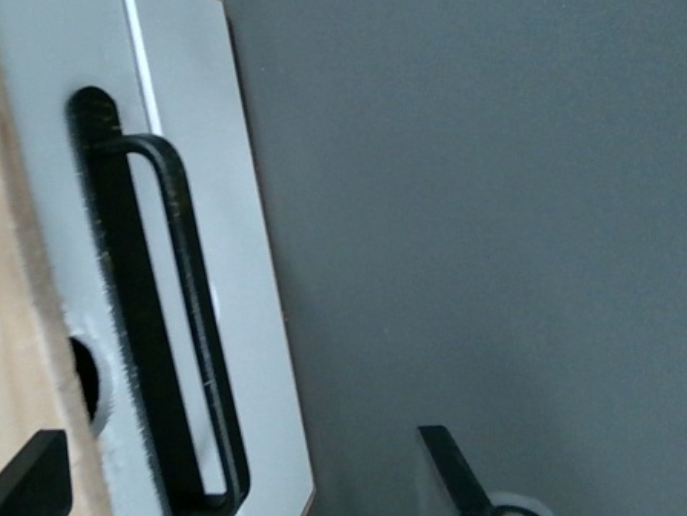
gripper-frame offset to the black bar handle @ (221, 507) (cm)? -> Left by 1.6 centimeters, down by 6.0 centimeters and forward by 8.5 centimeters
